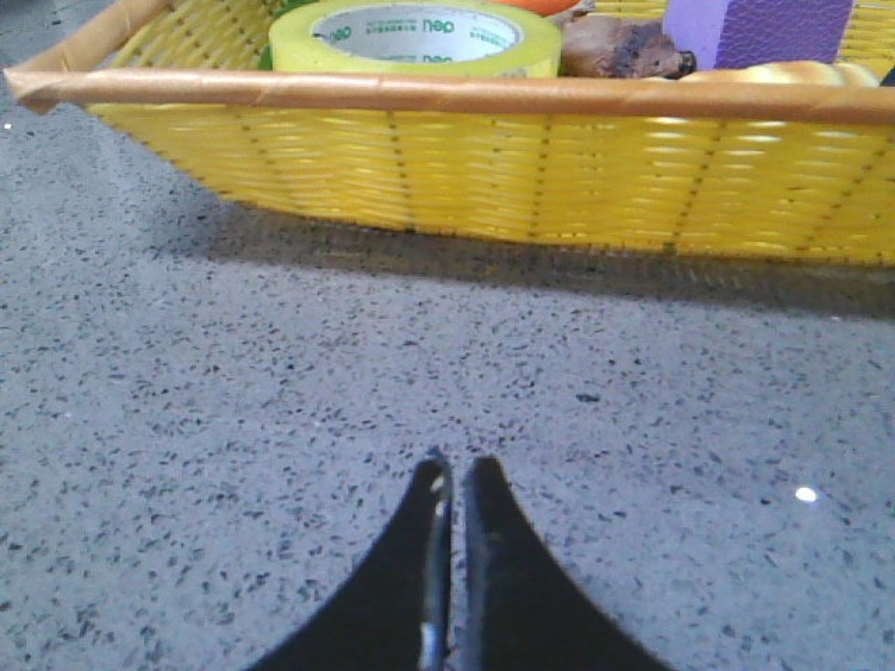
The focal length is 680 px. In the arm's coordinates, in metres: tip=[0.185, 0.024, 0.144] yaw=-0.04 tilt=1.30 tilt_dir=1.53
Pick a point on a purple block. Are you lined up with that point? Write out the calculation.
Purple block: pixel (755, 28)
Where the gripper would land if lowered straight down: (461, 627)
Offset right in the picture ≈ 0.139 m
Offset up in the picture ≈ 0.245 m
Picture right, in the arm's axes = (cos(yaw), sin(yaw)) = (cos(-0.04), sin(-0.04)) = (0.999, -0.040)
Picture up, in the arm's axes = (-sin(yaw), cos(yaw)) = (0.040, 0.999)
Move = offset right · picture right + offset up · picture up = 0.139 · (0.999, -0.040) + 0.245 · (0.040, 0.999) = (0.149, 0.239) m
Goal = tip + move = (0.185, 0.024) + (0.149, 0.239) = (0.334, 0.263) m
Length of the move = √(0.149² + 0.239²) = 0.282 m
Lined up (within 0.02 m)? 0.282 ≥ 0.02, so no
